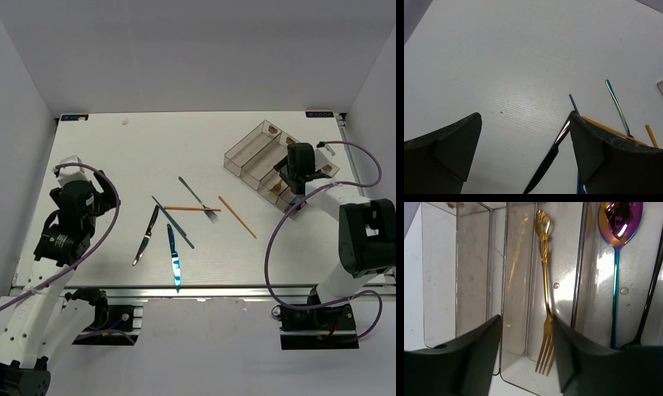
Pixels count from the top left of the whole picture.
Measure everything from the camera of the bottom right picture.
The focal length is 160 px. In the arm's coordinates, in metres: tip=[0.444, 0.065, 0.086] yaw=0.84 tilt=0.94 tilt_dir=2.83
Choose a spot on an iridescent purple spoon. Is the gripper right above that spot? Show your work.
Iridescent purple spoon: pixel (618, 218)
Going straight down, the gripper lands at: (554, 311)
Error right in the picture ≈ 0.073 m
Error up in the picture ≈ 0.097 m
Picture right, in the arm's axes = (cos(yaw), sin(yaw)) = (cos(0.84), sin(0.84)) = (0.667, 0.745)
Picture up, in the arm's axes = (-sin(yaw), cos(yaw)) = (-0.745, 0.667)
Move = error right × picture right + error up × picture up = 0.073 × (0.667, 0.745) + 0.097 × (-0.745, 0.667) = (-0.024, 0.119) m
Target = tip + move = (0.444, 0.065) + (-0.024, 0.119) = (0.420, 0.184) m
Length of the move = √((-0.024)² + 0.119²) = 0.121 m
Lined up (within 0.02 m)? 0.121 ≥ 0.02, so no
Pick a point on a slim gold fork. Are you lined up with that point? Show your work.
Slim gold fork: pixel (544, 271)
Going straight down, the gripper lands at: (554, 311)
Error right in the picture ≈ -0.011 m
Error up in the picture ≈ 0.053 m
Picture right, in the arm's axes = (cos(yaw), sin(yaw)) = (cos(0.84), sin(0.84)) = (0.667, 0.745)
Picture up, in the arm's axes = (-sin(yaw), cos(yaw)) = (-0.745, 0.667)
Move = error right × picture right + error up × picture up = -0.011 × (0.667, 0.745) + 0.053 × (-0.745, 0.667) = (-0.047, 0.027) m
Target = tip + move = (0.444, 0.065) + (-0.047, 0.027) = (0.397, 0.092) m
Length of the move = √((-0.047)² + 0.027²) = 0.054 m
Lined up (within 0.02 m)? 0.054 ≥ 0.02, so no
